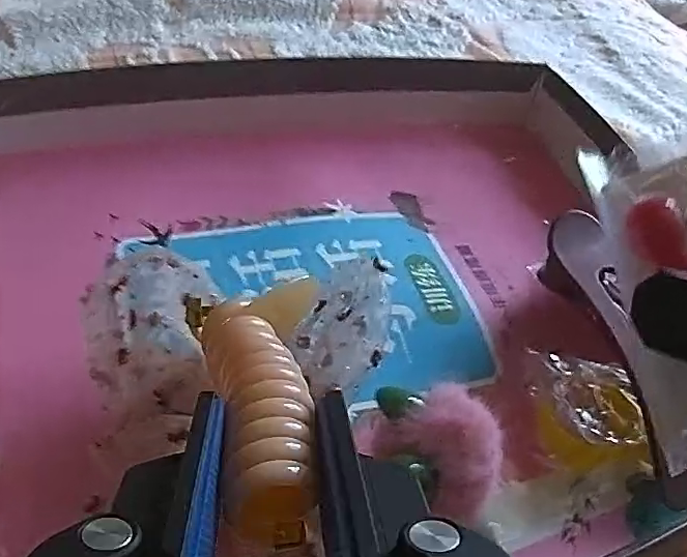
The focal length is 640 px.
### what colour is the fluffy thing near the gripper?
the fluffy thing is pink.

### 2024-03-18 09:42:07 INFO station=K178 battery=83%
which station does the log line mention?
the log line mentions station K178.

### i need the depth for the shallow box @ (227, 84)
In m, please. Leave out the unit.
0.266

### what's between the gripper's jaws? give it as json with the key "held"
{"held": "peach ribbed hair clip"}

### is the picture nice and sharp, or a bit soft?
a bit soft and grainy

